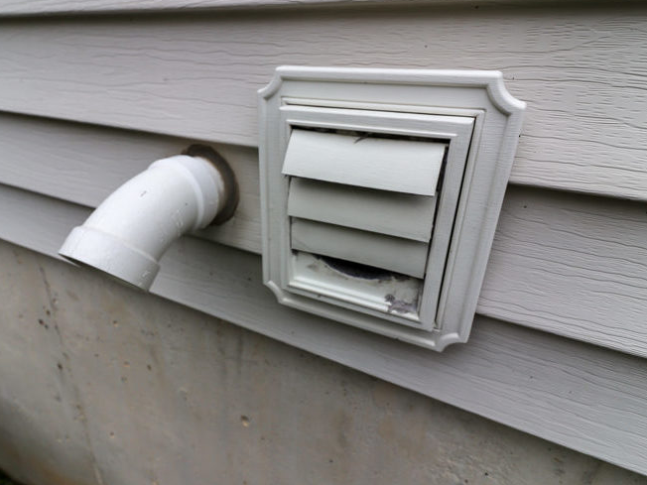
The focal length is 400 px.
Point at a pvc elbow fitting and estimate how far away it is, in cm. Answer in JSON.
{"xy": [152, 215], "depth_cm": 30.3}
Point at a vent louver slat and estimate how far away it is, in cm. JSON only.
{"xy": [363, 198], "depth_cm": 27.9}
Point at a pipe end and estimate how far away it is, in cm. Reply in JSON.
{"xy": [110, 257], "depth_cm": 27.7}
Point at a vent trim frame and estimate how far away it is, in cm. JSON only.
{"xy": [402, 108], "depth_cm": 26.4}
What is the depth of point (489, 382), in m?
0.326
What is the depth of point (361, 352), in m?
0.372
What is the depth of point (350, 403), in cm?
41.1
